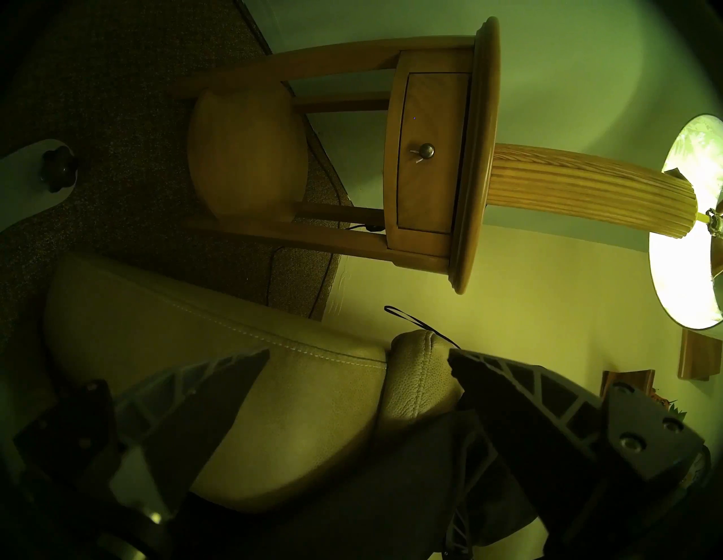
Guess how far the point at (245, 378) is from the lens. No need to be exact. 0.10m
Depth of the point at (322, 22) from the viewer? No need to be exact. 0.60m
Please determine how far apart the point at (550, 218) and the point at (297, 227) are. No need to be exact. 1.17m
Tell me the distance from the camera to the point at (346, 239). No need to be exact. 0.47m
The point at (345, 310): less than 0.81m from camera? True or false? false
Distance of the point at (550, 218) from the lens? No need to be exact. 1.14m
